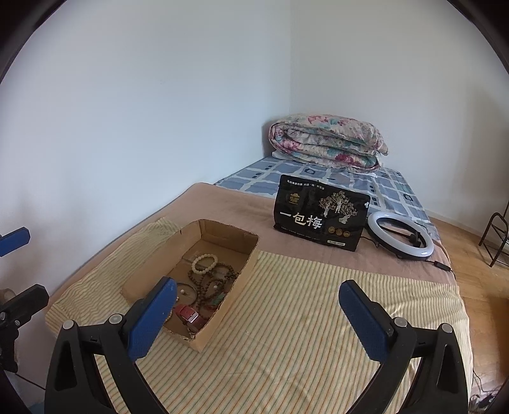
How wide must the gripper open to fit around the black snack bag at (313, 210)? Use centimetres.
Best guess: 14.5 cm.
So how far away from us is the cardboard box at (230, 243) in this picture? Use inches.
It's roughly 17.6 in from the lens.
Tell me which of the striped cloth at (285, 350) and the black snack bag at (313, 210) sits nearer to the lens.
The striped cloth is closest.
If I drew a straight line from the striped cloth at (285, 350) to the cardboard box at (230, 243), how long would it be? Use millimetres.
Just about 264 mm.
